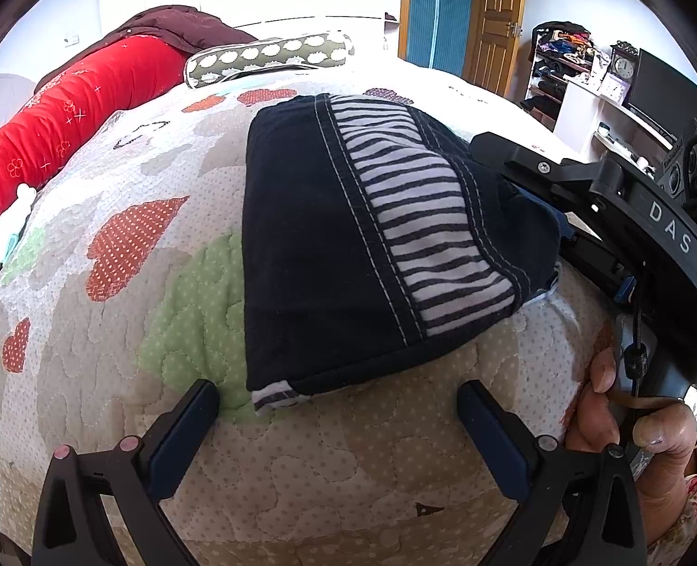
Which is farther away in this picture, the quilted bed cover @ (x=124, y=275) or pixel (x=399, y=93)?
pixel (x=399, y=93)
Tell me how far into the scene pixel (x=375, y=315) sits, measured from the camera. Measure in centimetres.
8.6
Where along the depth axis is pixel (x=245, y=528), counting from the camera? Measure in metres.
0.072
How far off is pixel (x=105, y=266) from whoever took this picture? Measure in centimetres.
13.3
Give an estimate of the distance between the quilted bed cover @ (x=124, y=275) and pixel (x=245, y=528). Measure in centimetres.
14.7
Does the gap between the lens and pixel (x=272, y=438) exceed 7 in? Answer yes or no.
No
